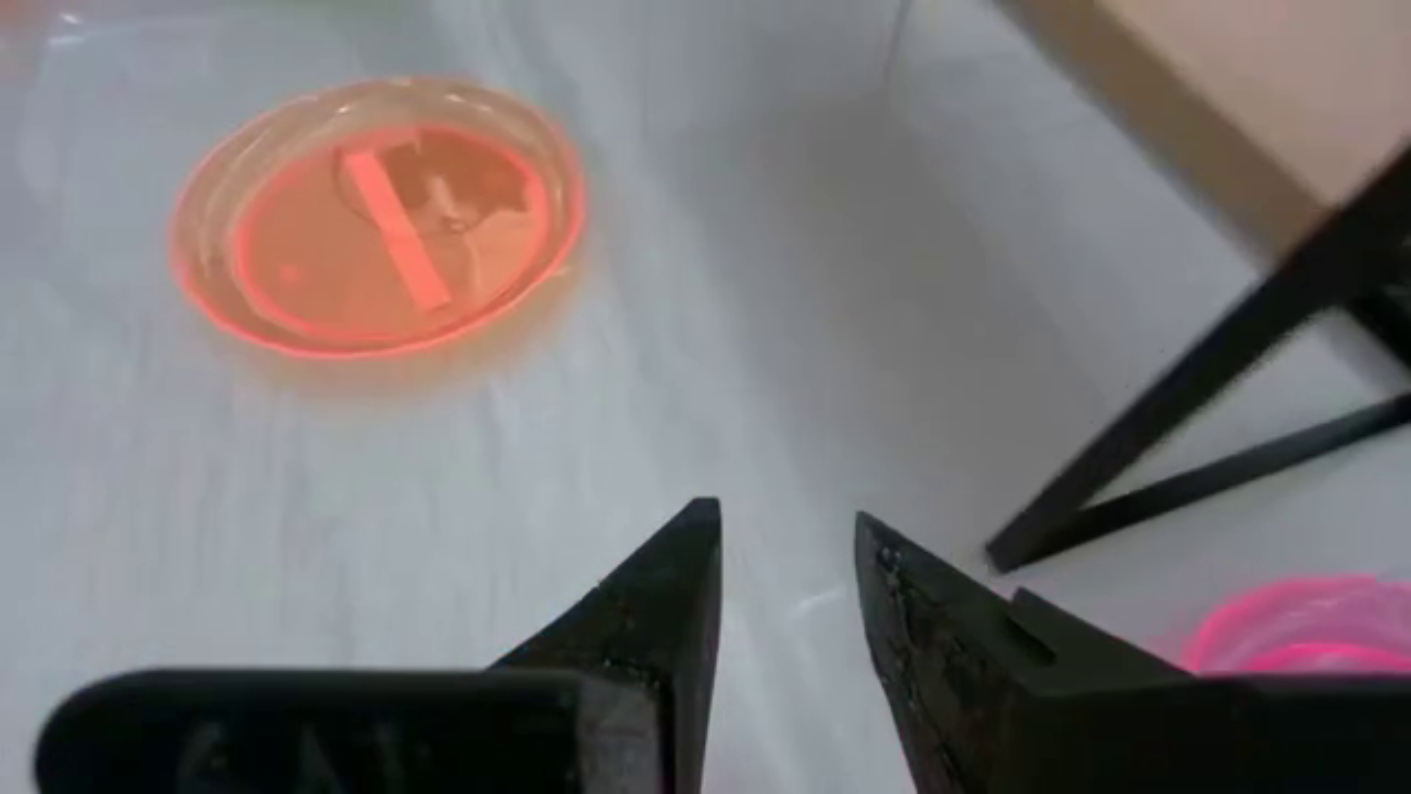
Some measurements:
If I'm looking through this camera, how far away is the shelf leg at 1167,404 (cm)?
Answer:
14.8 centimeters
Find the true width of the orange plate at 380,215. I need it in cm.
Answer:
16.1 centimeters
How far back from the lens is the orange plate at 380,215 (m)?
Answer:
0.287 meters
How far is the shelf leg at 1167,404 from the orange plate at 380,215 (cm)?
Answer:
27.8 centimeters
